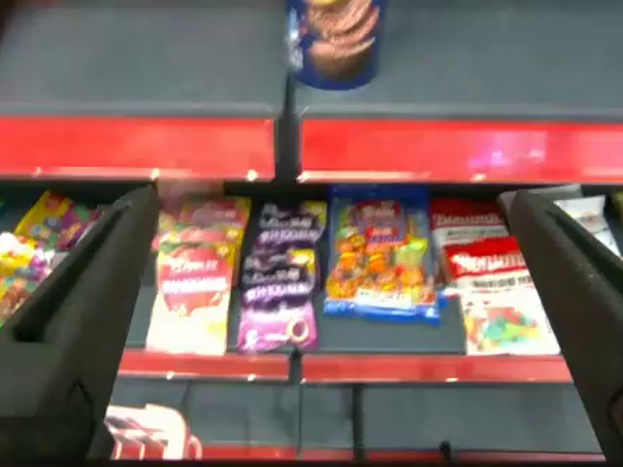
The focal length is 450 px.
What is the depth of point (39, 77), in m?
0.323
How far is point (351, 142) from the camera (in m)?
0.296
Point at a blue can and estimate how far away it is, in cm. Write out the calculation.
Location: (337, 29)
Endpoints: (287, 28), (380, 28)
Size in pixels = 380 - 287 = 93 px
Actual size ≈ 5.8 cm
Distance = focal length · actual size / size in pixels = 450 · 5.8 / 93 = 28.1 cm
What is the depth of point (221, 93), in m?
0.305
